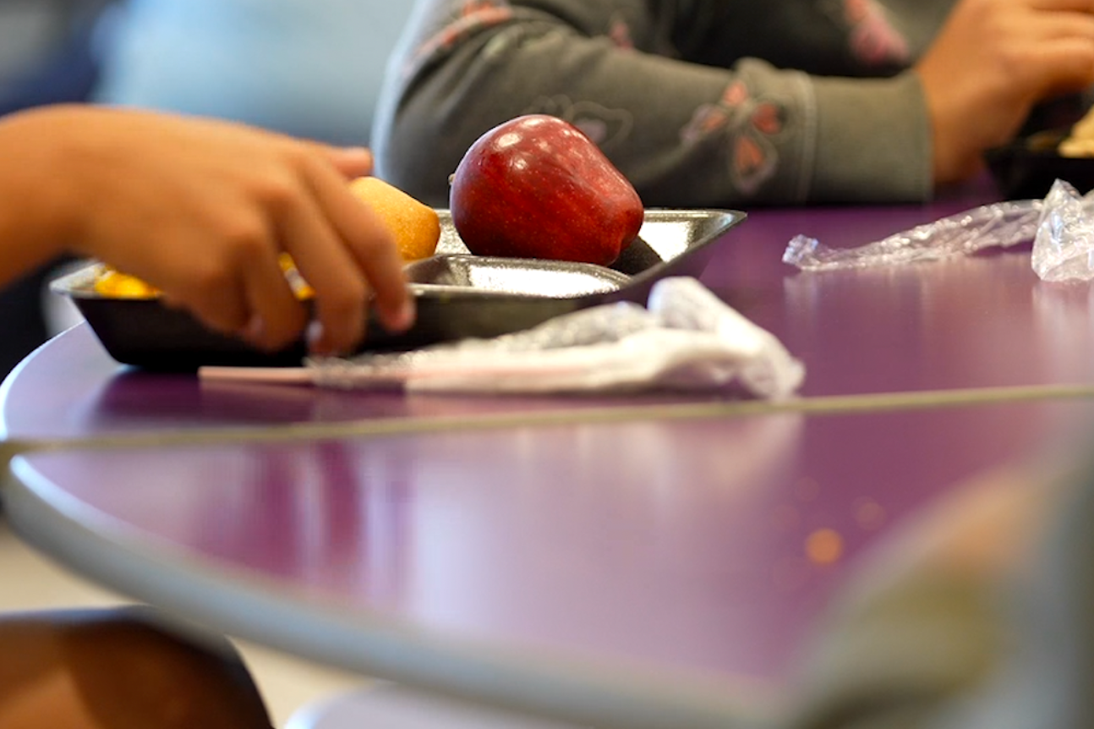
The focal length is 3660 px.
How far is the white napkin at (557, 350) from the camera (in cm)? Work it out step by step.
Opposite edges: (308, 359), (802, 365)
Physical size ≈ 16.0 cm
Size in pixels = √((802 - 308)² + (365 - 359)²) = 494 px
Depth = focal length × physical size / size in pixels = 3660 × 16.0 / 494 = 118.5 cm
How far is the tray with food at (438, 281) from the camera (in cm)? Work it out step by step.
Opposite edges: (81, 312), (748, 216)
Physical size ≈ 22.2 cm
Size in pixels = √((748 - 81)² + (312 - 216)²) = 674 px
Depth = focal length × physical size / size in pixels = 3660 × 22.2 / 674 = 120.6 cm
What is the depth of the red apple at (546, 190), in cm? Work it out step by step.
Opposite edges: (449, 207), (643, 207)
Physical size ≈ 7.0 cm
Size in pixels = 643 - 449 = 194 px
Depth = focal length × physical size / size in pixels = 3660 × 7.0 / 194 = 132.1 cm
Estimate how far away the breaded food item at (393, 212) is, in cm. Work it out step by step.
Opposite edges: (368, 176), (429, 258)
Physical size ≈ 3.6 cm
Size in pixels = √((429 - 368)² + (258 - 176)²) = 102 px
Depth = focal length × physical size / size in pixels = 3660 × 3.6 / 102 = 129.2 cm
